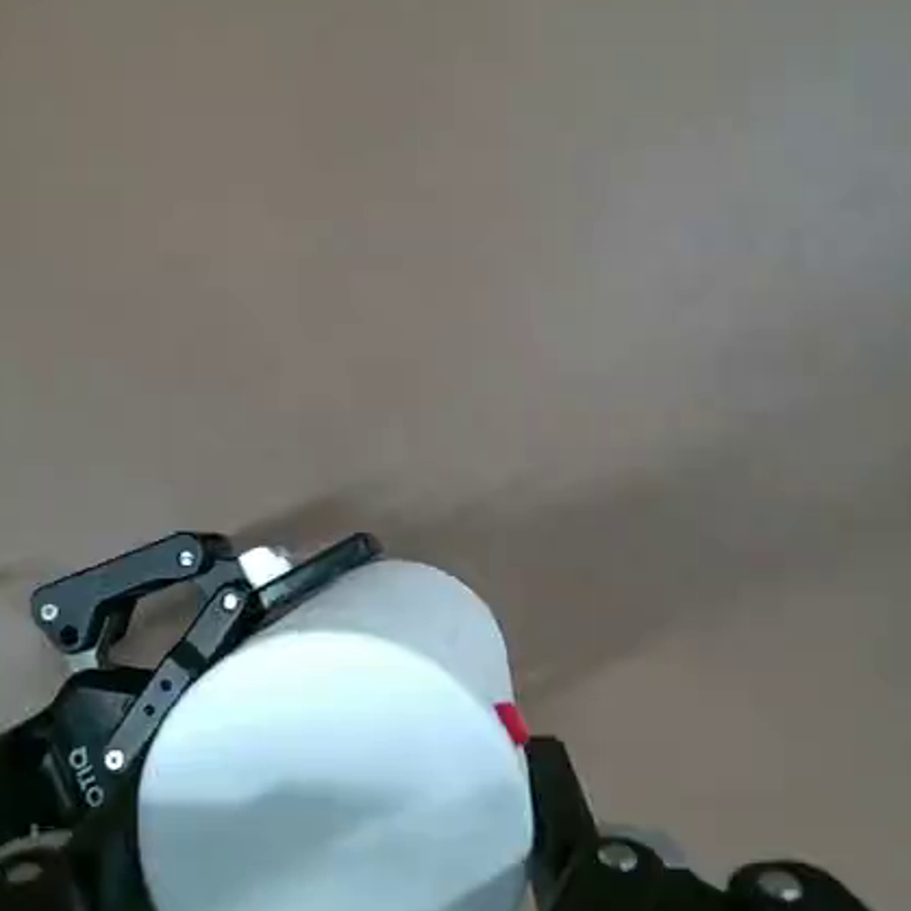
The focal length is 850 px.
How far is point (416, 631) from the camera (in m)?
0.128
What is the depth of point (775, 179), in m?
0.314
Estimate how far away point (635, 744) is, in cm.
31.3
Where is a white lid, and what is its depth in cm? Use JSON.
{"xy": [338, 812], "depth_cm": 11.5}
